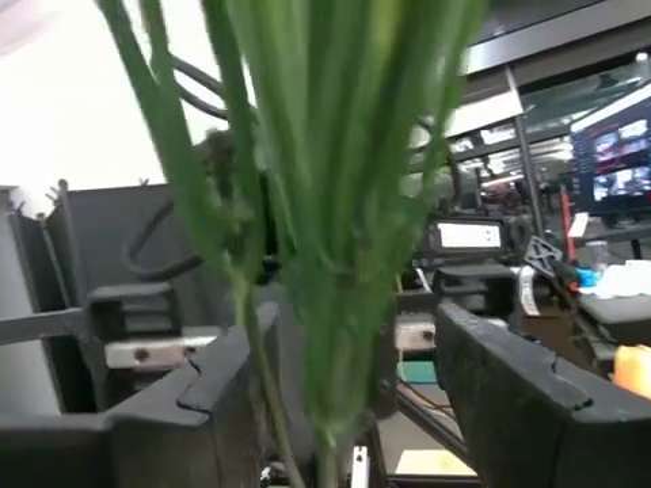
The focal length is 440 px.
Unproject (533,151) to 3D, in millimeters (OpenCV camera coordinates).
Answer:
(1660, -742, 3494)

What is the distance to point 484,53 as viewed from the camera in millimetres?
3267

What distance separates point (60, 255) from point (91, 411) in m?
0.855

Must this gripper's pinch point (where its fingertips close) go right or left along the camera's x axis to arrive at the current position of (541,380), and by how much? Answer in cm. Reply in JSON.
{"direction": "right", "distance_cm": 2.3}

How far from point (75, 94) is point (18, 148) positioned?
617 mm

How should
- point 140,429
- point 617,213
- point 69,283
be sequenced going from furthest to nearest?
point 69,283, point 617,213, point 140,429

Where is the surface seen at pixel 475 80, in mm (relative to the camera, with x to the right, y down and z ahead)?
(1172, -1280, 3428)

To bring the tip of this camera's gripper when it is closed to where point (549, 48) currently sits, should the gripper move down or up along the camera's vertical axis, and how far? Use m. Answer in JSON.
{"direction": "up", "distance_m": 1.435}

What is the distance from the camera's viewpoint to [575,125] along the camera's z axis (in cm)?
142.6

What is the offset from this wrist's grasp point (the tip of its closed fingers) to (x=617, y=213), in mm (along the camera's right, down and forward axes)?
(818, -105, 1128)

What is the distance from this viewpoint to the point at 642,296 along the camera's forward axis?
109.3 centimetres

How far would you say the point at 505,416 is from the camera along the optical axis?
7.4cm

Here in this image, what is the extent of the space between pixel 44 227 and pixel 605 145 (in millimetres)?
2675

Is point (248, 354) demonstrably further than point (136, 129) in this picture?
No

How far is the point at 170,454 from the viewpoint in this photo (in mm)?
46

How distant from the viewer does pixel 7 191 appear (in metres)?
3.139

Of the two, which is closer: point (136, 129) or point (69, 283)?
point (69, 283)

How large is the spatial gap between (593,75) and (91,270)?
12.023 feet

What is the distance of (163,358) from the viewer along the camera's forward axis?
0.191 meters

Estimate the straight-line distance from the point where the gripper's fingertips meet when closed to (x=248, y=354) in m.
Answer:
0.039

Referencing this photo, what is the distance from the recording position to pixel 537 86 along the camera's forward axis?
3.370 m

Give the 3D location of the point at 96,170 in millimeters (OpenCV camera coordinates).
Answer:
(-1495, -484, 2847)

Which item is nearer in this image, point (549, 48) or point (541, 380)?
point (541, 380)

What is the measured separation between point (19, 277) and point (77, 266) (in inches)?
53.17

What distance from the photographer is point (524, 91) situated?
11.255 ft

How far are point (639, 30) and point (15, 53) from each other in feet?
14.102

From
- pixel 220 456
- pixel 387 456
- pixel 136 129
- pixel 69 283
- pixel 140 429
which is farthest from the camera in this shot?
pixel 136 129
